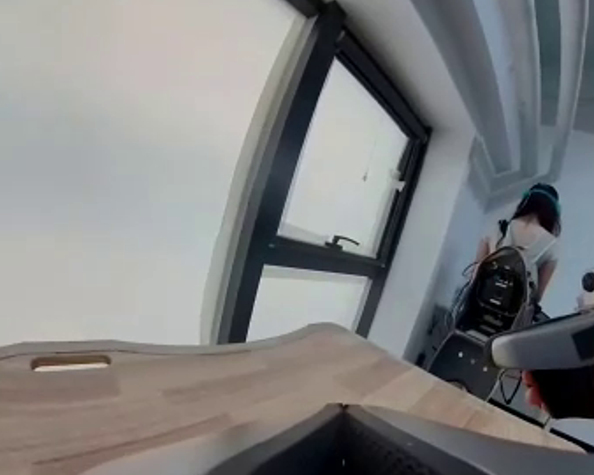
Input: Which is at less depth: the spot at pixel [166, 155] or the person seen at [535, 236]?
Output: the spot at pixel [166, 155]
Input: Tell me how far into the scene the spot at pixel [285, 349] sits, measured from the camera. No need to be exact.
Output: ~56 centimetres
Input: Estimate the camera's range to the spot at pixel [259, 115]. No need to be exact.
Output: ~87 centimetres
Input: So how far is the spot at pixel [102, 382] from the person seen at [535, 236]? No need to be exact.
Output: ~153 centimetres
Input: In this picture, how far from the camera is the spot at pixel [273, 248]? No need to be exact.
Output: ~94 centimetres
